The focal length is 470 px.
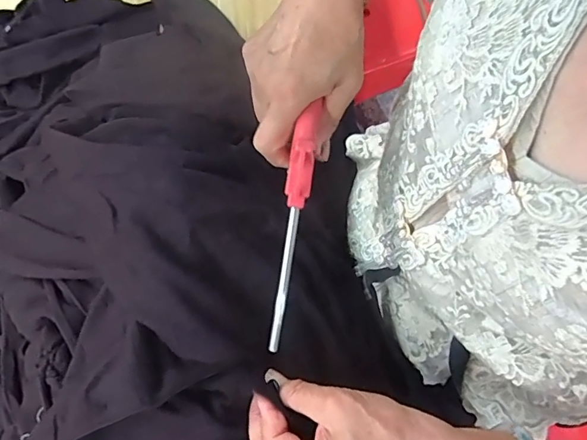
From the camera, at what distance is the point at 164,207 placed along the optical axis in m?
0.37

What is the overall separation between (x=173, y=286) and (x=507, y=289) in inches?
9.06

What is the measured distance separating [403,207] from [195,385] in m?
0.20

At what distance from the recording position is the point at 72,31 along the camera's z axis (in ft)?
2.15

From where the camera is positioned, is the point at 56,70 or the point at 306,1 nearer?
the point at 306,1

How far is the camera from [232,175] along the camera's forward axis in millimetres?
413

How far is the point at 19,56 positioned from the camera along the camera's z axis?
0.65m

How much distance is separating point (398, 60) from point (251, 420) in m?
0.84

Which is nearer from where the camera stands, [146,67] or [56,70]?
[146,67]

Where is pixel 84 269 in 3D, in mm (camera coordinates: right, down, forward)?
(-174, 41, 392)

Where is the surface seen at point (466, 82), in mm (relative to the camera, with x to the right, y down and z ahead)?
(103, -81, 280)

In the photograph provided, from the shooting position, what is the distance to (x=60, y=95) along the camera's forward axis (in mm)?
640

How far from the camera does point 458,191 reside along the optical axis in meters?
0.30

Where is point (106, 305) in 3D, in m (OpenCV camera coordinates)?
(-0.145, 0.067, 0.365)

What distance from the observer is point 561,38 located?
0.728ft

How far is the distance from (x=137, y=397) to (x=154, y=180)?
164 mm

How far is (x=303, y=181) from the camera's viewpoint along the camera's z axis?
1.041 feet

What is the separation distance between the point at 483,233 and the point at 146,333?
23.9cm

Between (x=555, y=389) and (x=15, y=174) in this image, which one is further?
(x=15, y=174)

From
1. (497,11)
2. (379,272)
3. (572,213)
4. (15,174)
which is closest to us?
(572,213)

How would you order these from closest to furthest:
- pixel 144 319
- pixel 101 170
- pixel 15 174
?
pixel 144 319 < pixel 101 170 < pixel 15 174

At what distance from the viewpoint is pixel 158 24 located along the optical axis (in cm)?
69.3

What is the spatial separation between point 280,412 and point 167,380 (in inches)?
3.19
